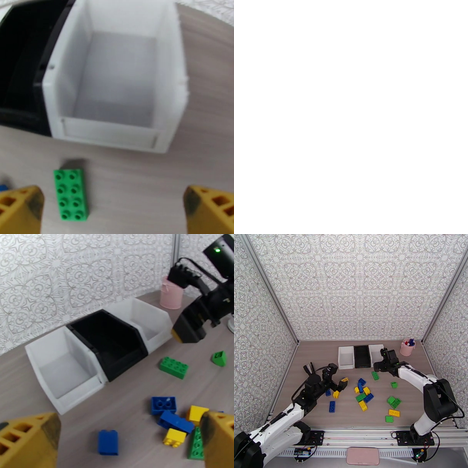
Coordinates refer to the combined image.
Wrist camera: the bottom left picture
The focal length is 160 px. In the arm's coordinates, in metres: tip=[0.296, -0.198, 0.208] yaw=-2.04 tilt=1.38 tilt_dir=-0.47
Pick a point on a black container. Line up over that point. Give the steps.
Black container: at (127, 361)
Where the gripper would land: (128, 465)
Offset right in the picture ≈ 0.000 m
Offset up in the picture ≈ 0.214 m
Picture right, in the arm's axes = (cos(yaw), sin(yaw)) = (cos(-2.04), sin(-2.04)) = (-0.452, -0.892)
Picture up, in the arm's axes = (-sin(yaw), cos(yaw)) = (0.892, -0.452)
Move = offset right × picture right + offset up × picture up = 0.000 × (-0.452, -0.892) + 0.214 × (0.892, -0.452) = (0.191, -0.097) m
New position = tip + move = (0.296, -0.198) + (0.191, -0.097) = (0.487, -0.295) m
Distance to move = √(0.191² + (-0.097)²) = 0.214 m
Lined up already (within 0.02 m)? 0.214 ≥ 0.02, so no
